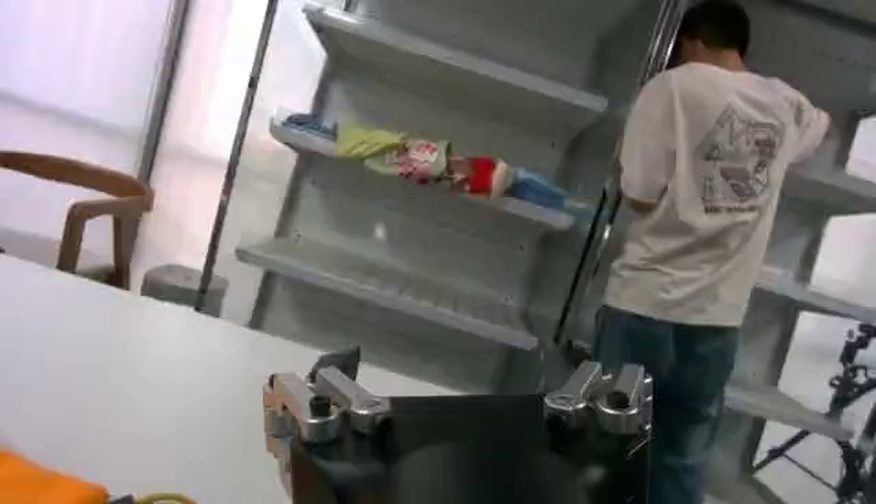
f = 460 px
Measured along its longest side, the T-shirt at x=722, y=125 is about 0.609 m.
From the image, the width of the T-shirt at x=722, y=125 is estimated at 0.405 m.
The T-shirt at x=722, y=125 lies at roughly 1.008 m from the camera.
